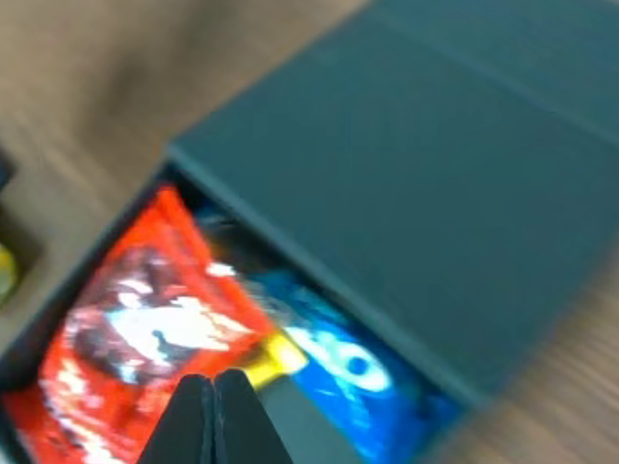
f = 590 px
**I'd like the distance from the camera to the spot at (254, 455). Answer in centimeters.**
6.6 cm.

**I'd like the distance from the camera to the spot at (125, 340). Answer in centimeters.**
29.8 cm.

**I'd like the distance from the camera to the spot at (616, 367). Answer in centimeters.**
33.0 cm.

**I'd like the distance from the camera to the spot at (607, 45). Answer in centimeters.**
36.9 cm.

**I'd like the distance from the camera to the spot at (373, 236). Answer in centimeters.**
29.6 cm.

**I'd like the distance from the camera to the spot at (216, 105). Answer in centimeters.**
40.7 cm.

